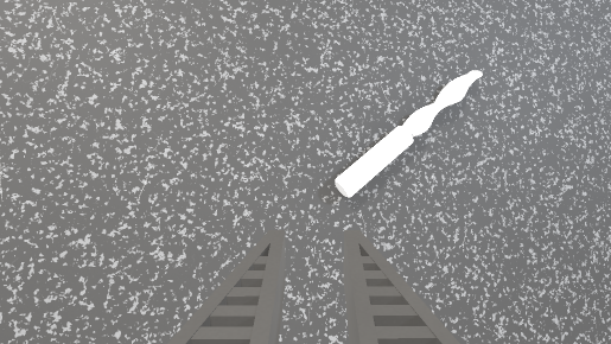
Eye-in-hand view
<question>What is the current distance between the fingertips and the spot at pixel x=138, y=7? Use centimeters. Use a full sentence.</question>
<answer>Measured from the fingertips, the spot at pixel x=138, y=7 is 14.4 cm away.</answer>
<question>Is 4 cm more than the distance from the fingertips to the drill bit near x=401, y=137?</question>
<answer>No.</answer>
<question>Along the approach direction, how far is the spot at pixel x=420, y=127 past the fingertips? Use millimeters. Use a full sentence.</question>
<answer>In the pointing direction, the distance still to close between the jaws and the spot at pixel x=420, y=127 is 102 mm.</answer>
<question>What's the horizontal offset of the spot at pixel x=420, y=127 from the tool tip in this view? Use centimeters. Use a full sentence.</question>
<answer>The TCP must translate sideways to align with the spot at pixel x=420, y=127, by 5.1 cm to the right.</answer>
